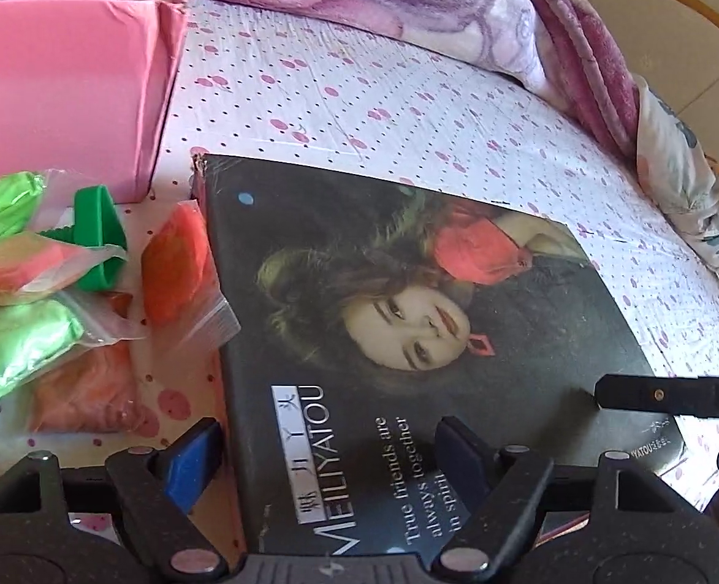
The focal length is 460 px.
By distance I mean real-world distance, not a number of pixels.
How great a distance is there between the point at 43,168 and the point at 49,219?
0.035 m

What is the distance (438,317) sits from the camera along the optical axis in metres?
0.194

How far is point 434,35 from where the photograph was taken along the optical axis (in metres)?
0.533

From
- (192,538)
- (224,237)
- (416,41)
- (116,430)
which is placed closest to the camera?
(192,538)

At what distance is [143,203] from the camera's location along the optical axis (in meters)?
0.212

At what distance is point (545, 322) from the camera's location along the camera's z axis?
0.226 m

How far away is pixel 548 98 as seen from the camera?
70.0 cm

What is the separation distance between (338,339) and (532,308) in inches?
4.64

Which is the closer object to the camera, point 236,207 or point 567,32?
point 236,207

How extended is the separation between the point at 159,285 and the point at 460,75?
1.803ft

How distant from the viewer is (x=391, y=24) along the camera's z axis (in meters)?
0.506

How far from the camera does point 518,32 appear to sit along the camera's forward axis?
56.6 cm

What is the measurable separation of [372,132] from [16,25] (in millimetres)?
289

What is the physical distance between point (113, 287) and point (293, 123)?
20.0 cm

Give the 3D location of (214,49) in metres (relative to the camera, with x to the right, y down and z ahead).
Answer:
(-0.120, -0.208, 0.338)

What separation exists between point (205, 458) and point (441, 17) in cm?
57.5

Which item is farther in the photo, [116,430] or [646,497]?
[116,430]

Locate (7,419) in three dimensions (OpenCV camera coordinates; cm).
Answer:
(-11.9, 4.2, 11.7)

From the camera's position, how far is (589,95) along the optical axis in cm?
66.8

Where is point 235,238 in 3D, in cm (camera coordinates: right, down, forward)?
(-4.8, -2.1, 17.4)

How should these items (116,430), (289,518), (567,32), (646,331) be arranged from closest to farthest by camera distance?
(289,518) → (116,430) → (646,331) → (567,32)

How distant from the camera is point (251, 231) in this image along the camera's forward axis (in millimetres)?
180

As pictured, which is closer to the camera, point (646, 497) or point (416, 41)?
point (646, 497)
